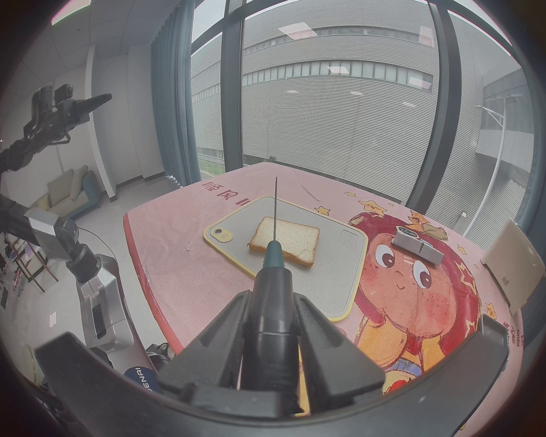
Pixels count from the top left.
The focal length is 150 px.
Prompt: Which has the larger depth value, the surface at column 391, row 285 or the surface at column 372, row 134?
Response: The surface at column 372, row 134

Prompt: the depth at the surface at column 161, row 153?
Response: 2.329 metres

Prompt: Need the farther of the surface at column 289, row 249 and the surface at column 263, row 180 from the camera.
Response: The surface at column 263, row 180

Prompt: What's the distance from my viewpoint to the surface at column 398, row 268?
Response: 0.196 metres

Prompt: Depth to the surface at column 241, row 261, please.
Response: 0.205 metres

Prompt: Estimate the distance that separates the surface at column 241, row 261 and the surface at column 263, row 180.
Response: 0.325 metres

